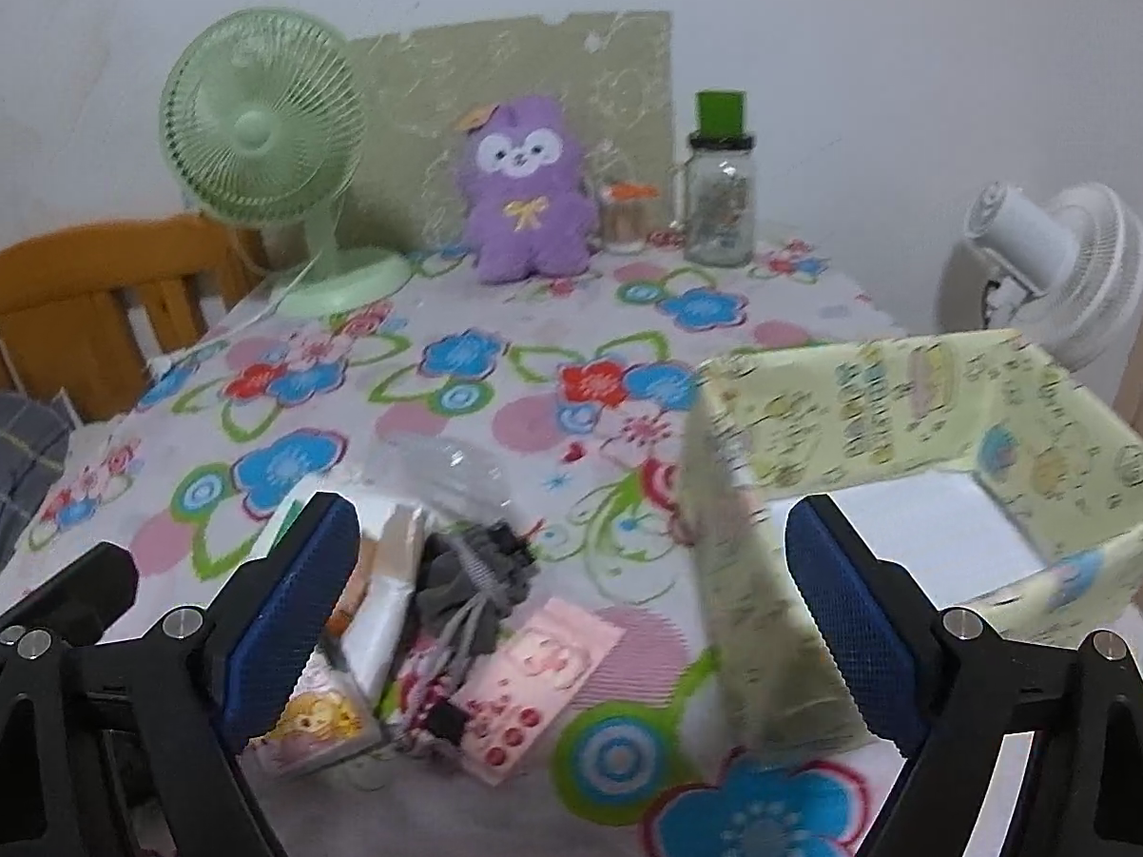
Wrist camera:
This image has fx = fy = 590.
In reality, the purple plush is 12.7 centimetres wide.
The camera's distance to the purple plush comes out to 59.7 centimetres.
The green fan lies at roughly 44.1 centimetres from the camera.
